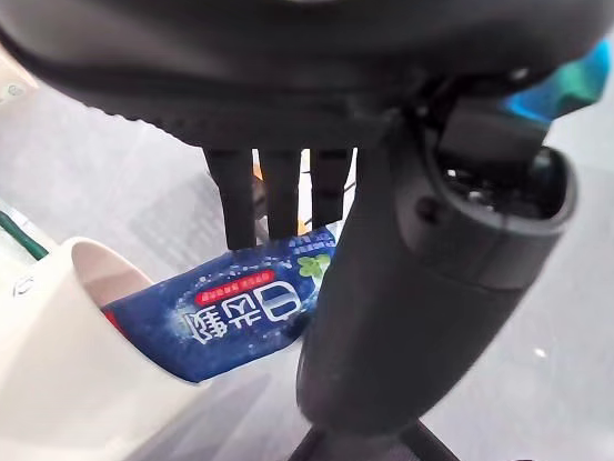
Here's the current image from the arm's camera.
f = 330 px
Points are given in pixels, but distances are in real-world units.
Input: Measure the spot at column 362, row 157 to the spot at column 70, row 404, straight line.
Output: Looks like 11.6 cm.
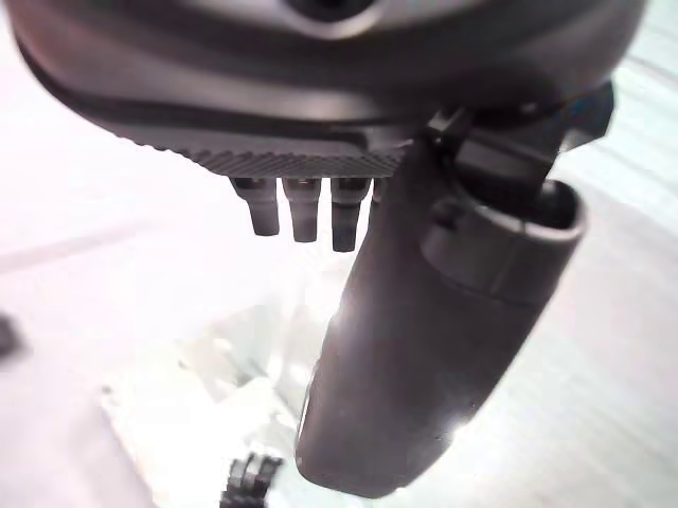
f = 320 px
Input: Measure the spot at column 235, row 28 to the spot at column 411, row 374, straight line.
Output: Looks like 6.5 cm.
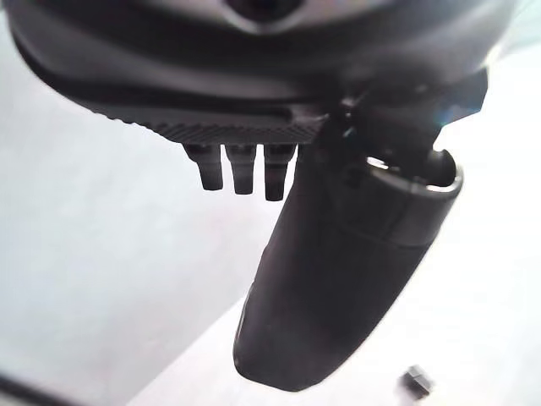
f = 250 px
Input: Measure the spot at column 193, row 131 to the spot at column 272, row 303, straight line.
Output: Looks like 5.8 cm.
